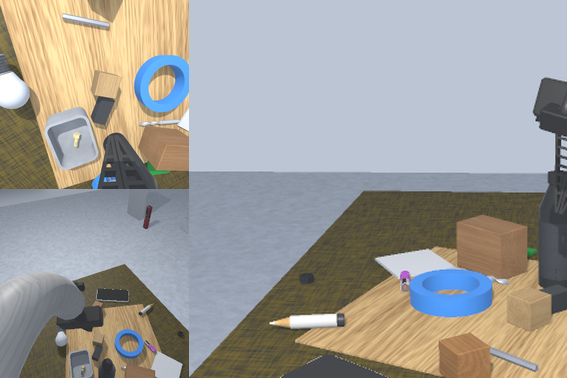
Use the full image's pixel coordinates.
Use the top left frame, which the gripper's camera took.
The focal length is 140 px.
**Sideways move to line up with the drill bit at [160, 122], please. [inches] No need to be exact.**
Best guess: 5 in to the right.

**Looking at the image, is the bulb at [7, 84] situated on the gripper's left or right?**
Left, as far as I can tell.

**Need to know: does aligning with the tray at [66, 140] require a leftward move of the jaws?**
yes

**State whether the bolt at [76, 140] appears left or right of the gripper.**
Left, no doubt.

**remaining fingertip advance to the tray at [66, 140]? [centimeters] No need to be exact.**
Something like 10 cm.

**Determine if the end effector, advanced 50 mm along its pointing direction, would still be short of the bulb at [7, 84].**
yes

